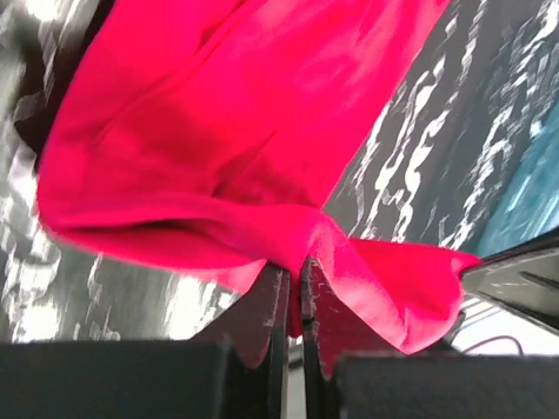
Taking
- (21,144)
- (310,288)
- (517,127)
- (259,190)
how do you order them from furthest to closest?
(517,127)
(259,190)
(21,144)
(310,288)

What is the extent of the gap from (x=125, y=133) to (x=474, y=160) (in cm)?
38.7

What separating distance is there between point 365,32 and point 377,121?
85 millimetres

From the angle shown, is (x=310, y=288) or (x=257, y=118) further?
(x=257, y=118)

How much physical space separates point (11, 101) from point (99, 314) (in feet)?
0.486

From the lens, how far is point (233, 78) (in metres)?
0.264

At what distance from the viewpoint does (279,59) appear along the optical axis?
0.275m

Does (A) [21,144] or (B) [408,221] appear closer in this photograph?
(A) [21,144]

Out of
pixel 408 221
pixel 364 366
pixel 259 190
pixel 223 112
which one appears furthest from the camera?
pixel 408 221

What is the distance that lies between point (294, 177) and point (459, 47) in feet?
0.640

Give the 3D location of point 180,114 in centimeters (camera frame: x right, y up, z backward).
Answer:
(-5.4, 5.2, -25.5)

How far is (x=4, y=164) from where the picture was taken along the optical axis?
22.7 cm

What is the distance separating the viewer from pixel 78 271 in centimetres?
28.0

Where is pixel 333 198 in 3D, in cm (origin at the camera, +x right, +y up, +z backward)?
(4.6, 0.9, -38.3)

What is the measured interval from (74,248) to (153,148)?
7.7cm

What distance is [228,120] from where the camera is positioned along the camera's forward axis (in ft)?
0.897

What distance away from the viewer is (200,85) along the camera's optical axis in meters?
0.253

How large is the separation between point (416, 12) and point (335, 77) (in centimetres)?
7.9

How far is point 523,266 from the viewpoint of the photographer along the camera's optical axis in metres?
0.261

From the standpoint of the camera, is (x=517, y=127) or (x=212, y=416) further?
(x=517, y=127)

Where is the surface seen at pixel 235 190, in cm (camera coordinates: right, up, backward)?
(-2.7, 1.2, -28.8)

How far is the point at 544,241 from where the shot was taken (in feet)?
0.860

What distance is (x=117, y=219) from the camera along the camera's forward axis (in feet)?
0.676
